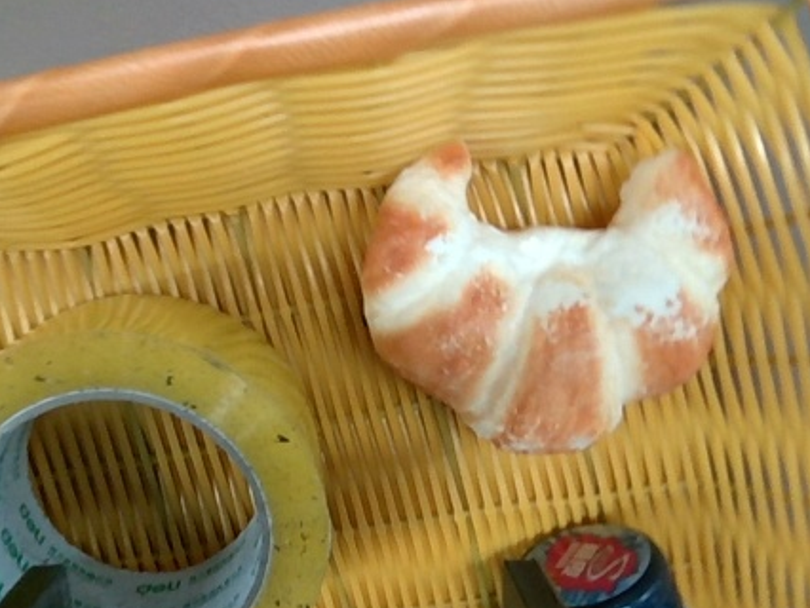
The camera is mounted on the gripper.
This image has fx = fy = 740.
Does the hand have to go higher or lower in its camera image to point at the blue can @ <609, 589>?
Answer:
down
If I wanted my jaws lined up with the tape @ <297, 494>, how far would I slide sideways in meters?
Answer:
0.001 m right
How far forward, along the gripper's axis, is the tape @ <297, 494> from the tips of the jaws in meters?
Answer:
0.026 m
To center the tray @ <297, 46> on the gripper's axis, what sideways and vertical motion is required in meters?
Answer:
0.003 m right, 0.114 m up
